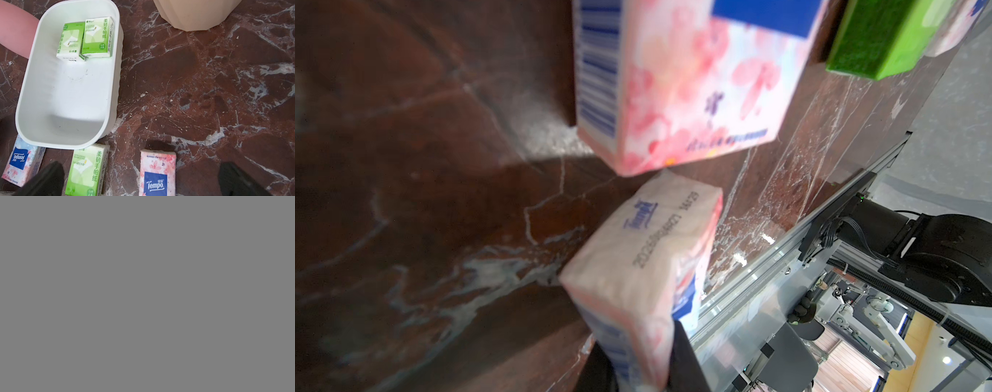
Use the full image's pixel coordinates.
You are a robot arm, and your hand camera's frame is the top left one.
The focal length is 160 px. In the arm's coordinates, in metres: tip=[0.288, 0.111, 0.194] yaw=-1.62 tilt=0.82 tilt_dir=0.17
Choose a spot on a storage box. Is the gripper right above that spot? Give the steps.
Storage box: at (64, 104)
Going straight down, the gripper lands at: (166, 146)
Offset right in the picture ≈ -0.198 m
Offset up in the picture ≈ 0.066 m
Picture right, in the arm's axes = (cos(yaw), sin(yaw)) = (cos(-1.62), sin(-1.62)) = (-0.049, -0.999)
Picture up, in the arm's axes = (-sin(yaw), cos(yaw)) = (0.999, -0.049)
Move = offset right * picture right + offset up * picture up = -0.198 * (-0.049, -0.999) + 0.066 * (0.999, -0.049) = (0.076, 0.195) m
Target = tip + move = (0.288, 0.111) + (0.076, 0.195) = (0.364, 0.306) m
Length of the move = sqrt(0.076^2 + 0.195^2) = 0.209 m
Lined up (within 0.02 m)? 0.209 >= 0.02, so no
